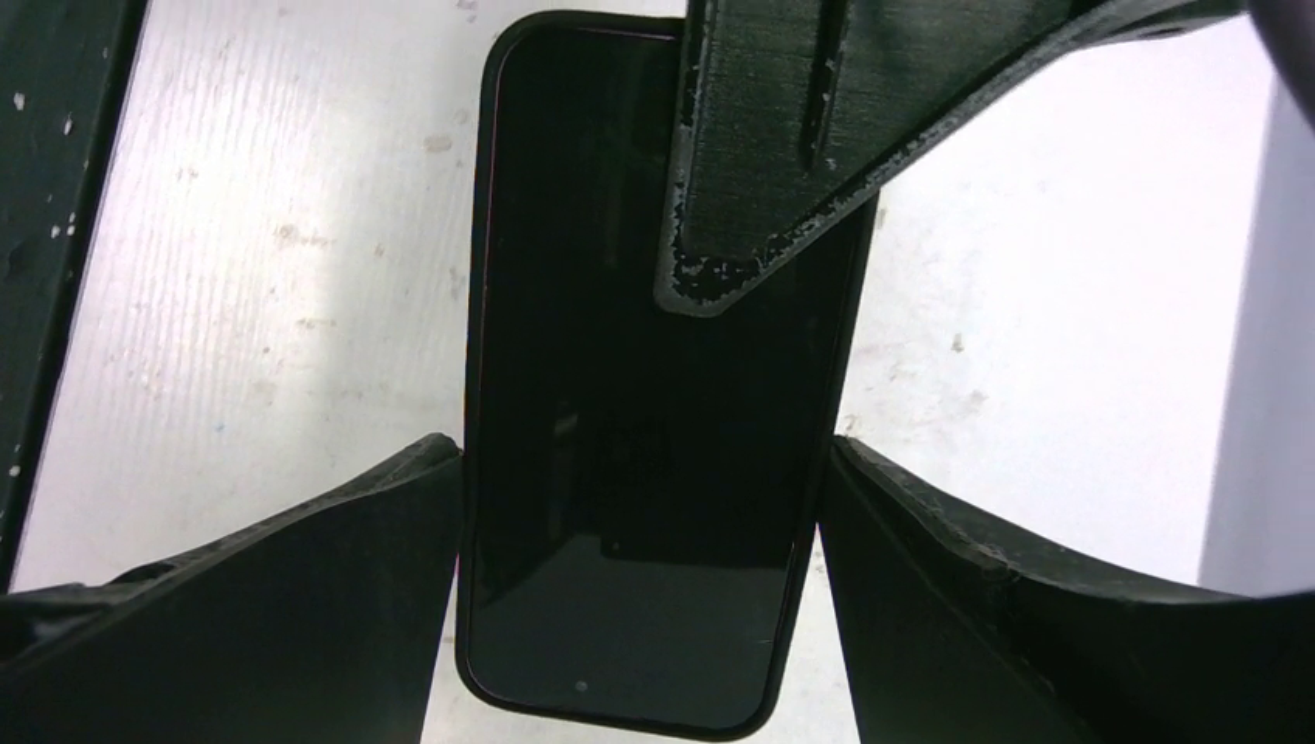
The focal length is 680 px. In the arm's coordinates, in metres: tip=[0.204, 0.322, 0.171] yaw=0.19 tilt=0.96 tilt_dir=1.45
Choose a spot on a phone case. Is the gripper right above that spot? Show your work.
Phone case: pixel (636, 512)
Where the gripper would land: (639, 453)
Offset right in the image: about -0.004 m
Offset up in the image: about -0.011 m
Image right, in the arm's axes = (cos(yaw), sin(yaw)) = (cos(0.19), sin(0.19)) = (0.982, 0.189)
Image up, in the arm's axes = (-sin(yaw), cos(yaw)) = (-0.189, 0.982)
Move = offset right * image right + offset up * image up = -0.004 * (0.982, 0.189) + (-0.011) * (-0.189, 0.982) = (-0.002, -0.012) m
New position = tip + move = (0.204, 0.322) + (-0.002, -0.012) = (0.202, 0.310) m
Length of the move = sqrt((-0.002)^2 + (-0.012)^2) = 0.012 m
Lined up (within 0.02 m)? 0.012 < 0.02, so yes
